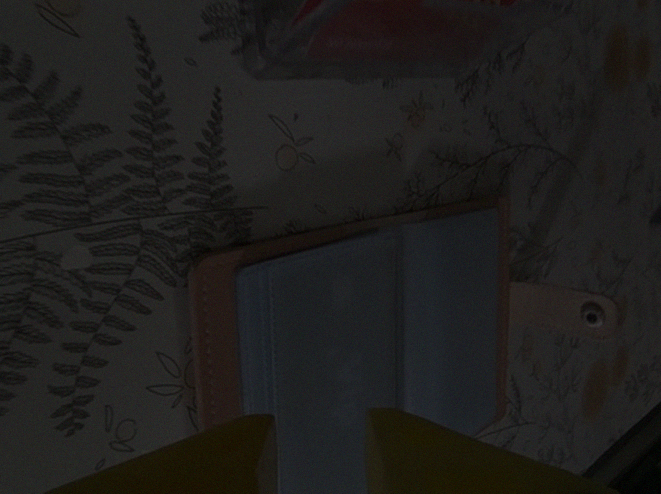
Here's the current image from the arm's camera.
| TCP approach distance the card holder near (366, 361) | 84mm. |
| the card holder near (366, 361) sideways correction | Right 16mm. |
